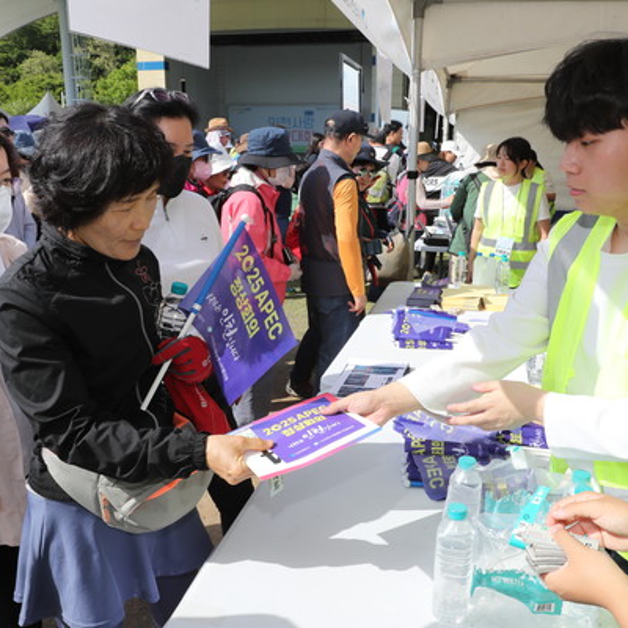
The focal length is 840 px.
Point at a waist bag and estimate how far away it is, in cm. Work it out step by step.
Pixel: (129, 495)
Edge pixels: (55, 481), (193, 506)
Apparent size = sqrt((193 - 55)**2 + (506 - 481)**2) = 140 px
Real size ~ 27.1 cm
Distance = focal length * real size / apparent size = 840 * 27.1 / 140 = 162.6 cm
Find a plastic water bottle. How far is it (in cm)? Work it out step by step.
Pixel: (452, 565)
Edge pixels: (449, 622), (457, 504)
Apparent size = sqrt((457 - 449)**2 + (622 - 504)**2) = 118 px
Real size ~ 20.9 cm
Distance = focal length * real size / apparent size = 840 * 20.9 / 118 = 148.8 cm
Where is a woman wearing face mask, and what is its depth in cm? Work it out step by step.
Pixel: (187, 237)
Edge pixels: (165, 90), (231, 523)
Apparent size = sqrt((231 - 165)**2 + (523 - 90)**2) = 438 px
Real size ~ 134.9 cm
Distance = focal length * real size / apparent size = 840 * 134.9 / 438 = 258.7 cm
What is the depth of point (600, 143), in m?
1.512
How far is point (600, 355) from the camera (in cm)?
152.1
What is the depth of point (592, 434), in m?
1.465
